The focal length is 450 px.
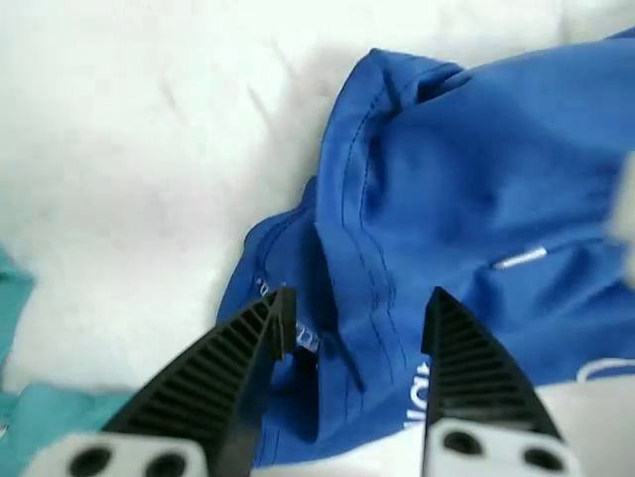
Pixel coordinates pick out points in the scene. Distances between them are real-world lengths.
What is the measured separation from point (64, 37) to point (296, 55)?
0.092 m

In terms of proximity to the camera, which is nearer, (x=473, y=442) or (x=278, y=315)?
(x=473, y=442)

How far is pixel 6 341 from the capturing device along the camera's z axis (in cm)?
21.3

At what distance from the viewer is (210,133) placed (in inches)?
7.33

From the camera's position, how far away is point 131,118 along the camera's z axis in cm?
18.5

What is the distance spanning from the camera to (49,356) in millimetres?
216

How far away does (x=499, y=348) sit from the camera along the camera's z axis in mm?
99

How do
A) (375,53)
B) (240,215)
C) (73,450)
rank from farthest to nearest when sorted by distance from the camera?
1. (240,215)
2. (375,53)
3. (73,450)

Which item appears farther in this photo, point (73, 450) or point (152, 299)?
point (152, 299)

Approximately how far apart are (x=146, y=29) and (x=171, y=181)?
2.35 inches

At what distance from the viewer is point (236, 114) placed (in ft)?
0.603

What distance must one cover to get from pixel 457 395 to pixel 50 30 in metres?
0.196

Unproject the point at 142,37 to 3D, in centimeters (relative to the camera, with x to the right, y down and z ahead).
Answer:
(-6.9, -7.9, 17.7)

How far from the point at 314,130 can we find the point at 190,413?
5.02 inches

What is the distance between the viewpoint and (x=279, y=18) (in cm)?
17.4

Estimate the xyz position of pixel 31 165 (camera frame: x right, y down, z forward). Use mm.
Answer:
(-122, -31, 192)

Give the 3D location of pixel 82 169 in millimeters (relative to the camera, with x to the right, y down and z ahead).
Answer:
(-100, -29, 191)

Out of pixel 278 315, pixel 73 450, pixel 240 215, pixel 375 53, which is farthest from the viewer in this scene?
pixel 240 215

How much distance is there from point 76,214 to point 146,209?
0.101ft

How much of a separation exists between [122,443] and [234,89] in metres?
0.142

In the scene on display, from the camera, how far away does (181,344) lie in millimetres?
213

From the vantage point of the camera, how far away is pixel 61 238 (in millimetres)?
200

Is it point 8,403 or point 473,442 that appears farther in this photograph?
point 8,403
